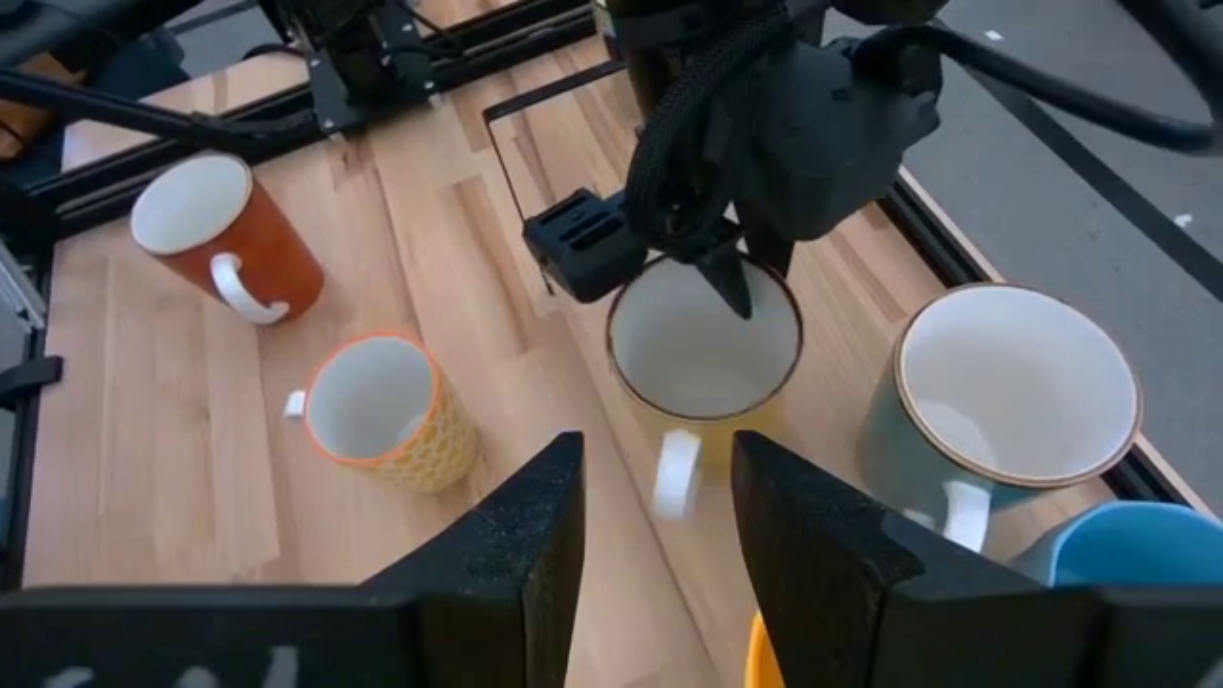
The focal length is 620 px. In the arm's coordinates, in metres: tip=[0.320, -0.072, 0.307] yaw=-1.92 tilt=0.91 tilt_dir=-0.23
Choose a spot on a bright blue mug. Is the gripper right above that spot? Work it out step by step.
Bright blue mug: pixel (1147, 557)
Where the gripper would land: (703, 633)
Error right in the picture: about 0.202 m
Error up in the picture: about 0.021 m
Picture right, in the arm's axes = (cos(yaw), sin(yaw)) = (cos(-1.92), sin(-1.92)) = (-0.342, -0.940)
Picture up, in the arm's axes = (-sin(yaw), cos(yaw)) = (0.940, -0.342)
Move = error right * picture right + error up * picture up = 0.202 * (-0.342, -0.940) + 0.021 * (0.940, -0.342) = (-0.049, -0.197) m
Target = tip + move = (0.320, -0.072) + (-0.049, -0.197) = (0.271, -0.269) m
Length of the move = sqrt((-0.049)^2 + (-0.197)^2) = 0.203 m
Lined up (within 0.02 m)? 0.203 >= 0.02, so no
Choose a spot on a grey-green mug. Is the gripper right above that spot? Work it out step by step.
Grey-green mug: pixel (994, 409)
Where the gripper would land: (703, 633)
Error right in the picture: about 0.131 m
Error up in the picture: about 0.071 m
Picture right, in the arm's axes = (cos(yaw), sin(yaw)) = (cos(-1.92), sin(-1.92)) = (-0.342, -0.940)
Picture up, in the arm's axes = (-sin(yaw), cos(yaw)) = (0.940, -0.342)
Move = error right * picture right + error up * picture up = 0.131 * (-0.342, -0.940) + 0.071 * (0.940, -0.342) = (0.022, -0.147) m
Target = tip + move = (0.320, -0.072) + (0.022, -0.147) = (0.342, -0.219) m
Length of the move = sqrt(0.022^2 + (-0.147)^2) = 0.149 m
Lined up (within 0.02 m)? 0.149 >= 0.02, so no
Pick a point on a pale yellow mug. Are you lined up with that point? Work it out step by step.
Pale yellow mug: pixel (706, 354)
Where the gripper would land: (703, 633)
Error right in the picture: about 0.013 m
Error up in the picture: about 0.111 m
Picture right, in the arm's axes = (cos(yaw), sin(yaw)) = (cos(-1.92), sin(-1.92)) = (-0.342, -0.940)
Picture up, in the arm's axes = (-sin(yaw), cos(yaw)) = (0.940, -0.342)
Move = error right * picture right + error up * picture up = 0.013 * (-0.342, -0.940) + 0.111 * (0.940, -0.342) = (0.100, -0.050) m
Target = tip + move = (0.320, -0.072) + (0.100, -0.050) = (0.420, -0.122) m
Length of the move = sqrt(0.100^2 + (-0.050)^2) = 0.112 m
Lined up (within 0.02 m)? 0.112 >= 0.02, so no
